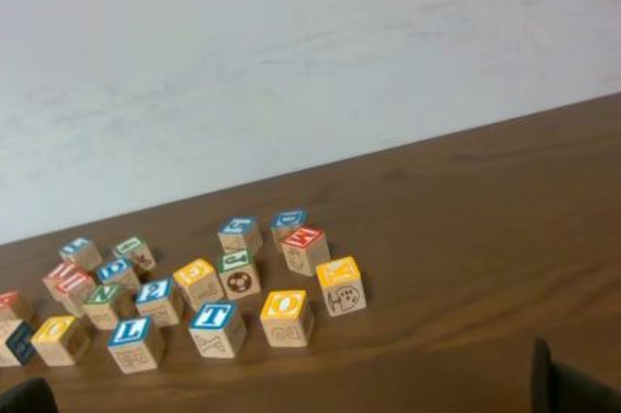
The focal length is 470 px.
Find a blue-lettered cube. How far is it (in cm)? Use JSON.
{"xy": [136, 344], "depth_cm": 35.3}
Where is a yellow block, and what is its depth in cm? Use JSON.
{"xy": [283, 305], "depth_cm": 34.3}
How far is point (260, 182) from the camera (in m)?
0.623
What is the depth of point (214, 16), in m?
0.526
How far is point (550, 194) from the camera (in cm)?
42.9
